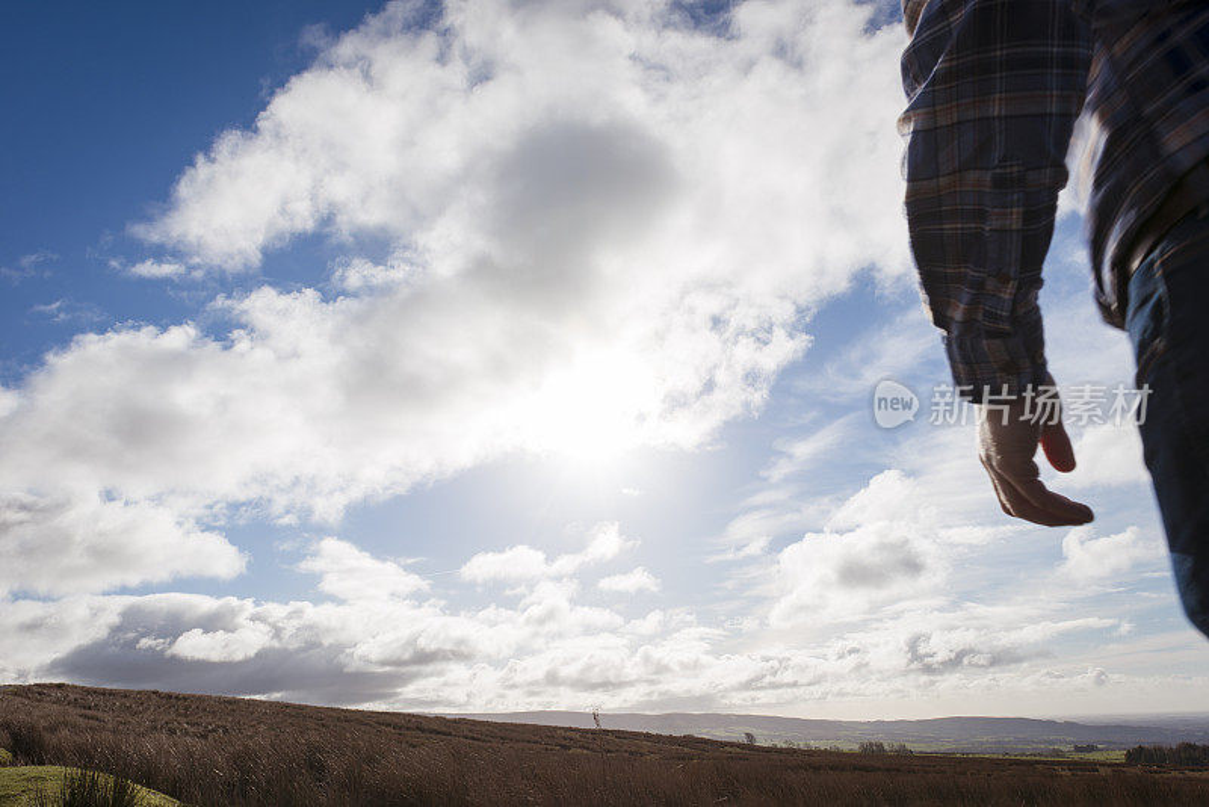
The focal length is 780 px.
**Question:** Compute the depth of the shirt cuff in camera coordinates. Answer in cm.
**Answer:** 72.9

